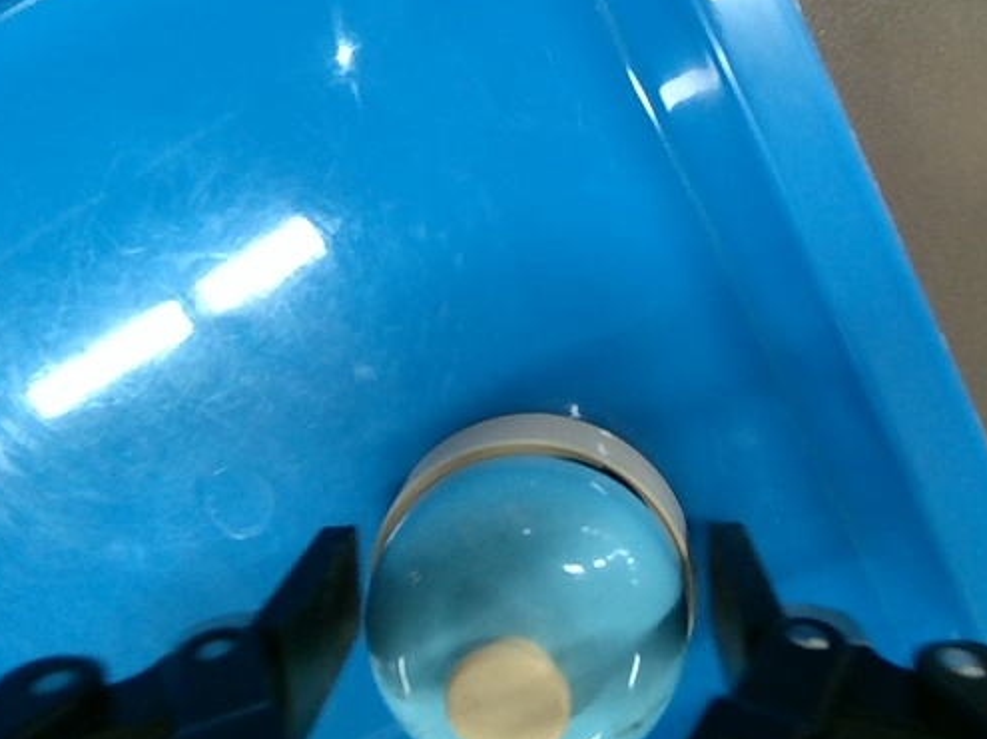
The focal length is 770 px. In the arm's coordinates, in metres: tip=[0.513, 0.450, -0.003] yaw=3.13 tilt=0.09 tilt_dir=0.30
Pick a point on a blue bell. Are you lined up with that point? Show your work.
Blue bell: at (529, 570)
Spot straight below the gripper: (531, 552)
Offset right in the picture ≈ 0.006 m
Offset up in the picture ≈ 0.018 m (as if seen from straight overhead; perspective puts the point's pixel below the landing spot)
Picture right, in the arm's axes = (cos(yaw), sin(yaw)) = (cos(3.13), sin(3.13)) = (-1.000, 0.012)
Picture up, in the arm's axes = (-sin(yaw), cos(yaw)) = (-0.012, -1.000)
Move = offset right × picture right + offset up × picture up = 0.006 × (-1.000, 0.012) + 0.018 × (-0.012, -1.000) = (-0.006, -0.018) m
Target = tip + move = (0.513, 0.450) + (-0.006, -0.018) = (0.507, 0.432) m
Length of the move = √((-0.006)² + (-0.018)²) = 0.019 m
Lined up (within 0.02 m)? 0.019 < 0.02, so yes
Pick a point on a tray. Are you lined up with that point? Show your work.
Tray: at (848, 289)
Spot straight below the gripper: (531, 552)
Offset right in the picture ≈ 0.056 m
Offset up in the picture ≈ 0.062 m
Picture right, in the arm's axes = (cos(yaw), sin(yaw)) = (cos(3.13), sin(3.13)) = (-1.000, 0.012)
Picture up, in the arm's axes = (-sin(yaw), cos(yaw)) = (-0.012, -1.000)
Move = offset right × picture right + offset up × picture up = 0.056 × (-1.000, 0.012) + 0.062 × (-0.012, -1.000) = (-0.057, -0.061) m
Target = tip + move = (0.513, 0.450) + (-0.057, -0.061) = (0.456, 0.389) m
Length of the move = √((-0.057)² + (-0.061)²) = 0.083 m
Lined up (within 0.02 m)? 0.083 ≥ 0.02, so no
